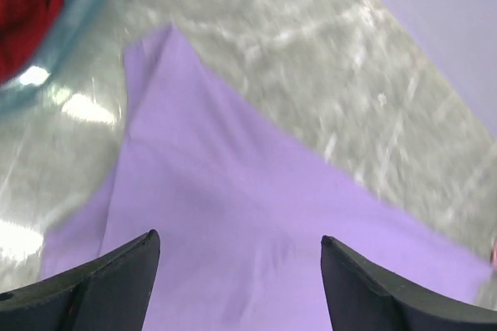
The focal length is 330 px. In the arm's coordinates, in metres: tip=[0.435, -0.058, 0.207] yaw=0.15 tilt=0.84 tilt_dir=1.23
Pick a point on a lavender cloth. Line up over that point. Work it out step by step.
Lavender cloth: pixel (240, 202)
Spot straight below the gripper: (154, 191)
Error right in the image: about 0.092 m
Error up in the image: about -0.017 m
Image right, in the arm's axes = (cos(yaw), sin(yaw)) = (cos(0.15), sin(0.15)) = (0.989, 0.149)
Image up, in the arm's axes = (-sin(yaw), cos(yaw)) = (-0.149, 0.989)
Move = error right * image right + error up * image up = 0.092 * (0.989, 0.149) + (-0.017) * (-0.149, 0.989) = (0.094, -0.003) m
New position = tip + move = (0.435, -0.058) + (0.094, -0.003) = (0.529, -0.061) m
Distance to move = sqrt(0.094^2 + (-0.003)^2) = 0.094 m
Lined up to begin with (within 0.02 m)? 0.094 >= 0.02, so no
